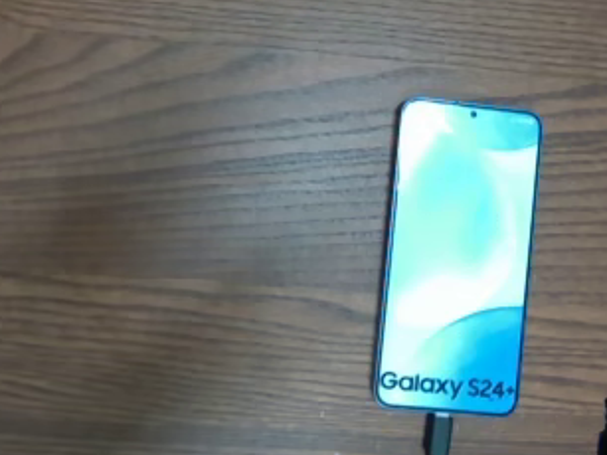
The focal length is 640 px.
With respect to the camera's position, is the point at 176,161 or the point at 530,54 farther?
the point at 530,54

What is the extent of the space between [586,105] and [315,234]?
0.163m

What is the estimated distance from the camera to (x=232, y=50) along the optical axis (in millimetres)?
323

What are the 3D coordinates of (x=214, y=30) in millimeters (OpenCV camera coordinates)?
(-46, -101, 321)

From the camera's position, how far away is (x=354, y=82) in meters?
0.333

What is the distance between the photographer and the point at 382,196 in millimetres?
336

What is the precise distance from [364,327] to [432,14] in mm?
167

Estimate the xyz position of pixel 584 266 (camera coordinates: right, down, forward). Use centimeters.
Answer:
(14.9, 2.0, 35.5)

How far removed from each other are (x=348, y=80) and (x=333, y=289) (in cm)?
10.8

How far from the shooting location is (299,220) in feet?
1.083

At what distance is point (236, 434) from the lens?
0.329m

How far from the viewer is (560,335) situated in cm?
35.4

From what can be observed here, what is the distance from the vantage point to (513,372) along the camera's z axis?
1.115ft

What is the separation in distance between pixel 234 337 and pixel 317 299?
0.046m

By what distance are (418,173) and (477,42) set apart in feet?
0.259

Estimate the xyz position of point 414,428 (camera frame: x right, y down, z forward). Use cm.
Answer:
(5.6, 10.3, 34.3)

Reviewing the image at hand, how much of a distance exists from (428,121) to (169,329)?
0.168 metres

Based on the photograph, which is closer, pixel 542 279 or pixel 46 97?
pixel 46 97

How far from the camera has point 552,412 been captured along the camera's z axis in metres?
0.354

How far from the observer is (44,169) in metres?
0.310

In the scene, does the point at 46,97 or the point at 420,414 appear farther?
the point at 420,414
